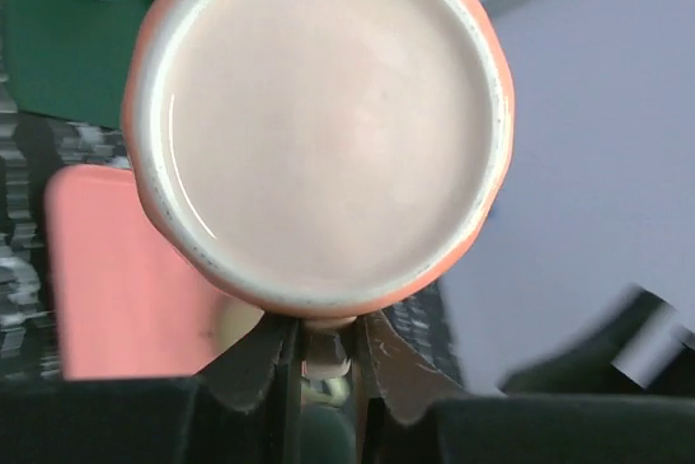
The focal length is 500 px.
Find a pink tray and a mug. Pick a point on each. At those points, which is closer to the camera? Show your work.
Pink tray: pixel (136, 308), depth ≈ 39.2 cm
Mug: pixel (317, 116), depth ≈ 9.6 cm
Comparison: 9.6 < 39.2
Answer: mug
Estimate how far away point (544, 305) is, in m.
0.824
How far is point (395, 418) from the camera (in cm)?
6.1
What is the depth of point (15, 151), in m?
0.352
